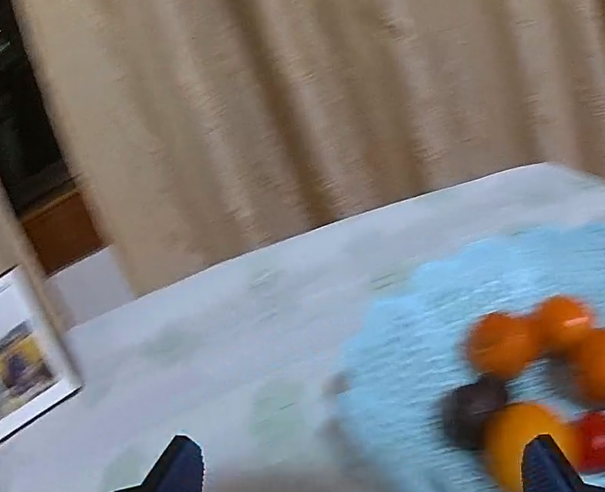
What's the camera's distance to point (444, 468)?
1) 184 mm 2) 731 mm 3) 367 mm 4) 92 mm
1
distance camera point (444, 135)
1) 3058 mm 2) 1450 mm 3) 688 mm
3
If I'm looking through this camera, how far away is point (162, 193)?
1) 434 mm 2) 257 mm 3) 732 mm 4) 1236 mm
3
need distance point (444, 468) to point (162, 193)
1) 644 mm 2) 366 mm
1
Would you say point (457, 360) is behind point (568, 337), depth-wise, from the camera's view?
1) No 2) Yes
2
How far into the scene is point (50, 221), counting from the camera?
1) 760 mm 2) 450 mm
1
